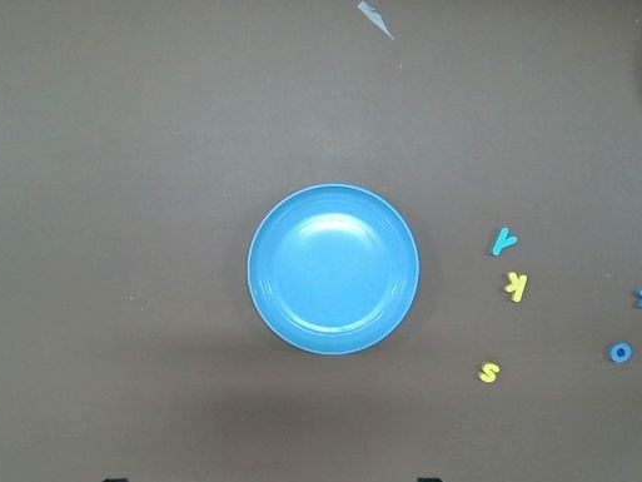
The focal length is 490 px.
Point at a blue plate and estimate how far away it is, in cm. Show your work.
Location: (333, 256)
Endpoints: (248, 269), (418, 269)
Size in the image = 418 - 248 = 170 px
Real size: about 19.7 cm
Depth = focal length * real size / size in the image = 490 * 19.7 / 170 = 56.8 cm
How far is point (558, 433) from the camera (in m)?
0.618
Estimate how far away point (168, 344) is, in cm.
59.8
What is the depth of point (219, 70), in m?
0.550
